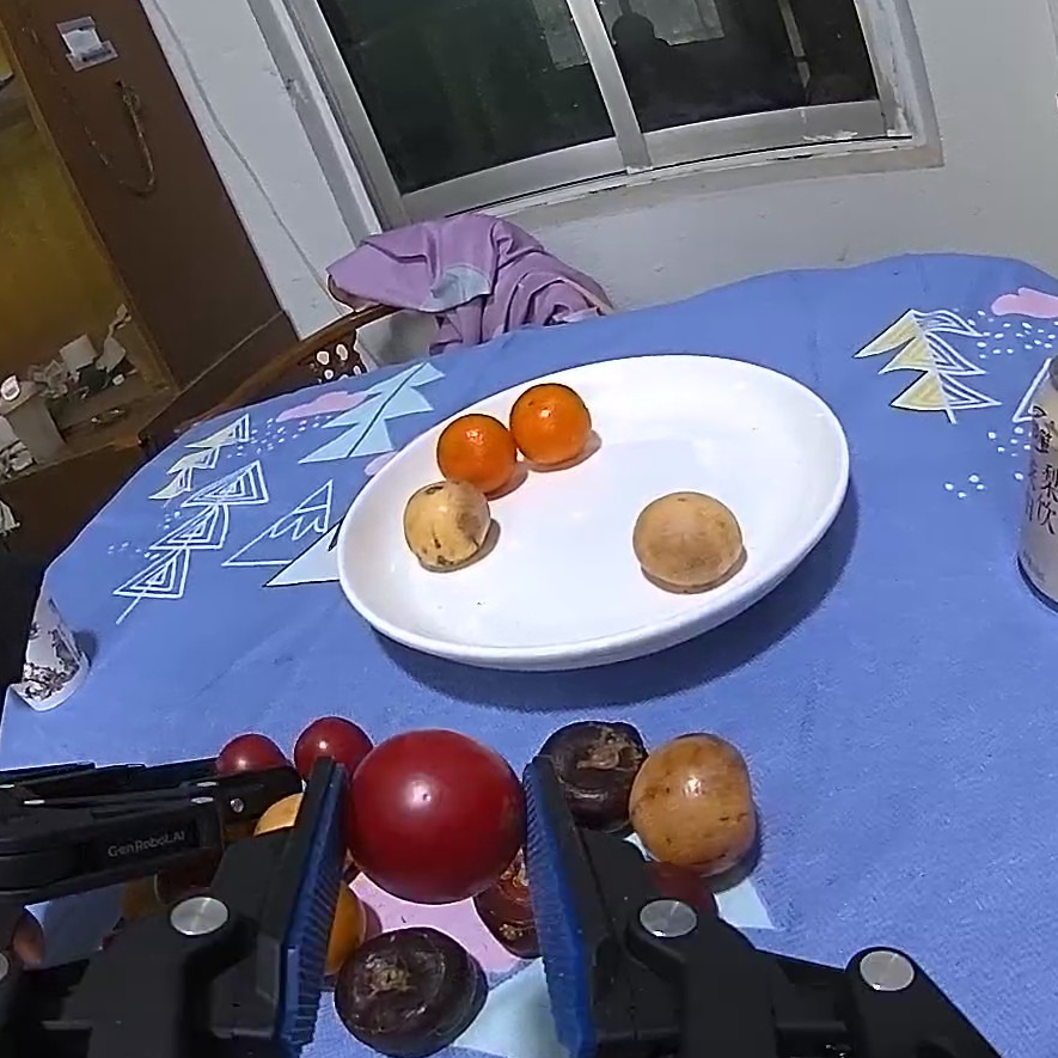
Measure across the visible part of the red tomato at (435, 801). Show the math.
True size ≈ 3.0 cm
Endpoints: (435, 729), (435, 903)
Size in pixels = 903 − 729 = 174 px
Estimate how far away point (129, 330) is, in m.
1.255
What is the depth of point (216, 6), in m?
1.080
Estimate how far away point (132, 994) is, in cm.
6.2
